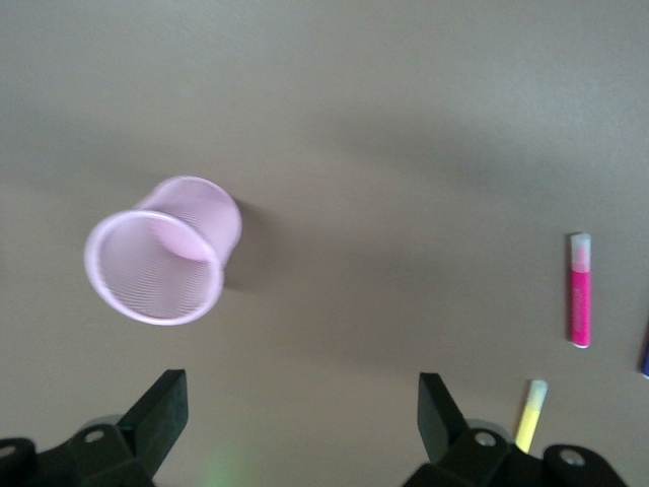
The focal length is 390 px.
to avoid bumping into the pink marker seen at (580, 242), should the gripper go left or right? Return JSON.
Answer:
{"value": "left"}
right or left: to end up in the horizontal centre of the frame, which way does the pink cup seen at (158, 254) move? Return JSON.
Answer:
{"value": "right"}
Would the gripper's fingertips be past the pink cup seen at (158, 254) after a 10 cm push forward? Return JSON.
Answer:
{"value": false}
